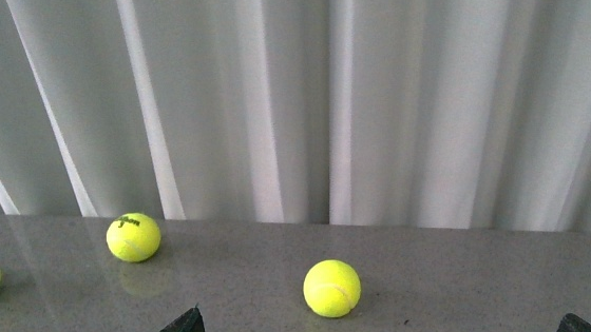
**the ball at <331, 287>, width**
67 mm.

